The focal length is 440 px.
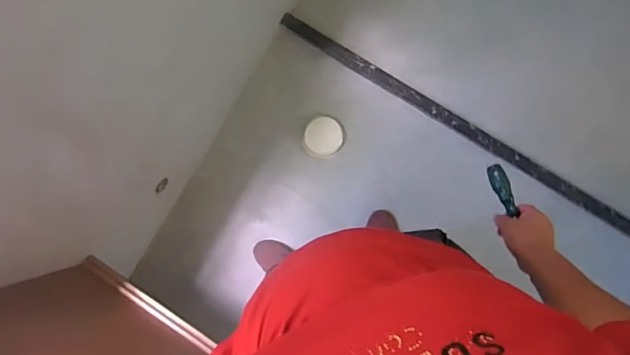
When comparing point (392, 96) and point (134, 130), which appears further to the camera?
point (392, 96)

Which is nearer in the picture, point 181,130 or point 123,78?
point 123,78

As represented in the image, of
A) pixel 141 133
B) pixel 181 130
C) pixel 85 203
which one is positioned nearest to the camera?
pixel 85 203

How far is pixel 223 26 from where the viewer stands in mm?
1187

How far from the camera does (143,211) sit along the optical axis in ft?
3.84

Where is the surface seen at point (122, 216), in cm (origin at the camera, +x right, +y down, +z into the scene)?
(-48.5, 9.8, 109.7)

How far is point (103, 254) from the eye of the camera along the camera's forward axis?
1.08 metres

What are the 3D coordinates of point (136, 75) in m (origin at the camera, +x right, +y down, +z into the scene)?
(-0.417, -0.237, 1.018)

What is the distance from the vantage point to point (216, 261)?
4.342 ft

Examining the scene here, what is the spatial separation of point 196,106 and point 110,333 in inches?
23.87

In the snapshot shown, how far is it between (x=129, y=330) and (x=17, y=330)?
22.0 cm

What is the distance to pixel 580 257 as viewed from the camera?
47.22 inches

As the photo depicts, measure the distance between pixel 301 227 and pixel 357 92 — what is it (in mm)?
436

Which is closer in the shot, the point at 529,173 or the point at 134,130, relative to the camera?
the point at 134,130

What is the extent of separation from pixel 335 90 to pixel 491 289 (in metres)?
1.07

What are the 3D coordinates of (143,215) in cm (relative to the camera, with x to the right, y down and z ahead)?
(-46.5, 10.3, 118.1)

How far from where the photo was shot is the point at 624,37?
1325 mm

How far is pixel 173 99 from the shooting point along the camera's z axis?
113.0 centimetres

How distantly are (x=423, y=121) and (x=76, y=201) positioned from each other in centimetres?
91.2

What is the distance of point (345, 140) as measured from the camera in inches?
52.54

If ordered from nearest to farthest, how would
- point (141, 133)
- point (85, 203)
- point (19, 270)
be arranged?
1. point (19, 270)
2. point (85, 203)
3. point (141, 133)

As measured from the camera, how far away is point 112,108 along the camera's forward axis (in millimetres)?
978

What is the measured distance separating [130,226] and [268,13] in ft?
2.33
